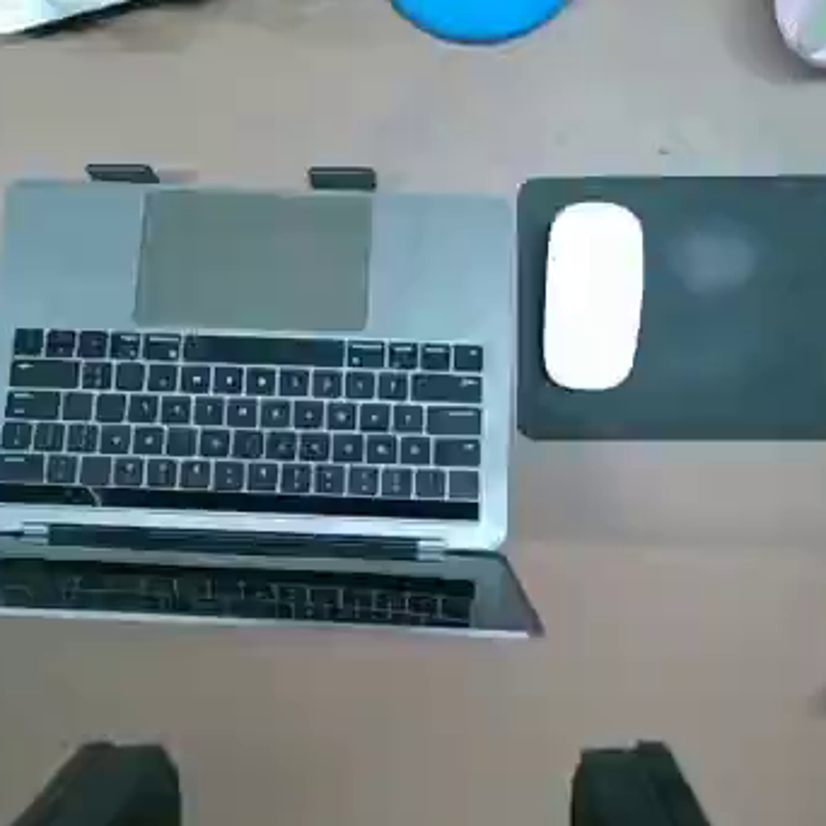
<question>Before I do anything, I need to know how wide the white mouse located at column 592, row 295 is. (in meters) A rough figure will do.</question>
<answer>0.06 meters</answer>
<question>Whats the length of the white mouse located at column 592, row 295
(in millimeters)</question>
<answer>114 millimeters</answer>
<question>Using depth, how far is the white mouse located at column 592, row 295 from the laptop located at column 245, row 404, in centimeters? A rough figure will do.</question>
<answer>22 centimeters</answer>
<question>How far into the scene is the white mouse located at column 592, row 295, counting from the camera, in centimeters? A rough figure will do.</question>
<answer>56 centimeters</answer>
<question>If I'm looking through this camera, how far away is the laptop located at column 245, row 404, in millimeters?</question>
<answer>533 millimeters</answer>
